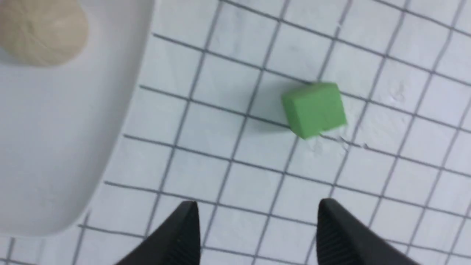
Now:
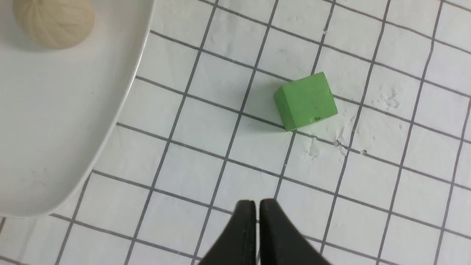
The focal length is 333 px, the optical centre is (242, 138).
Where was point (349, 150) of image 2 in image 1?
[350, 145]
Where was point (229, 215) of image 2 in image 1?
[234, 210]
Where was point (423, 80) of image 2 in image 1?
[433, 72]
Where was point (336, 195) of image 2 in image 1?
[334, 185]
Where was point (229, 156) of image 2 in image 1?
[235, 158]
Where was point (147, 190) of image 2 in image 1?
[155, 194]
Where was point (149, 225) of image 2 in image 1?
hidden
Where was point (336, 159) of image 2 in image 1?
[337, 153]
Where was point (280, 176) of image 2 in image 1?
[283, 172]
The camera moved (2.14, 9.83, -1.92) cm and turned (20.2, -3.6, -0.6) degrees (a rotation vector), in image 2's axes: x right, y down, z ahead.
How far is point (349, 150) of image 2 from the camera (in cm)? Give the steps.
Same point in image 1: (350, 145)
Lens distortion: small
With the camera's turn undone = (350, 145) rotated by (-20.2, 3.6, 0.6) degrees = (382, 272)
Shift in y = 272 - 150 = 122 px
Pixels from centre = 272 - 138 = 134 px
Depth = (focal length * move down - pixels from centre * move ahead) / shift = (333 * 9.83 - 134 * (-1.92)) / 122 = (3273.39 - (-257.28)) / 122 = 3530.67 / 122 = 28.9 cm
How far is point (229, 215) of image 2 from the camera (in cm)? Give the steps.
Same point in image 1: (234, 210)
Lens distortion: small
With the camera's turn undone = (234, 210) rotated by (-20.2, 3.6, 0.6) degrees = (254, 349)
Shift in y = 349 - 215 = 134 px
Pixels from centre = 349 - 138 = 211 px
Depth = (focal length * move down - pixels from centre * move ahead) / shift = (333 * 9.83 - 211 * (-1.92)) / 134 = (3273.39 - (-405.12)) / 134 = 3678.51 / 134 = 27.5 cm
